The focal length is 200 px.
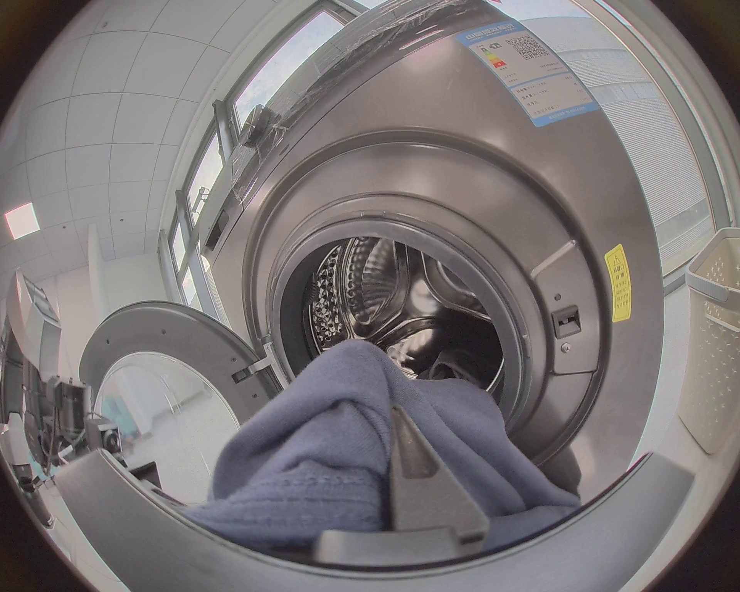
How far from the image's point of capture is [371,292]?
1.752ft

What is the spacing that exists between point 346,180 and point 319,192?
3.5 centimetres

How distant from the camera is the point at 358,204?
0.560 feet

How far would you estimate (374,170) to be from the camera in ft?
0.504

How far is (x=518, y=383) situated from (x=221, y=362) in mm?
377

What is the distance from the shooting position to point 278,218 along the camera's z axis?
0.221m

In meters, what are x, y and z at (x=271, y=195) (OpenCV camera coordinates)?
(-0.120, -0.121, 0.210)

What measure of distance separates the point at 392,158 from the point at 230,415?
400 millimetres

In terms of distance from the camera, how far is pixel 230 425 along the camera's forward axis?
0.243 m

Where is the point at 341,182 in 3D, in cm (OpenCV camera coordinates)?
(-2.8, -10.6, 17.1)

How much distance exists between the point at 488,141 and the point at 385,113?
84mm

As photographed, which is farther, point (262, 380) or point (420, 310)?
point (420, 310)

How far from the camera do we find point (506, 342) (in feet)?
0.445

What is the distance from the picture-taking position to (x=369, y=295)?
53.9 centimetres

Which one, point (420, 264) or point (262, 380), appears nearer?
point (262, 380)

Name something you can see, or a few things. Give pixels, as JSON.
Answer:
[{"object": "garment", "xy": [324, 439]}]

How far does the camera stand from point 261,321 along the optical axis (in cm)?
30.1

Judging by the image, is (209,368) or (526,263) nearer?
(526,263)
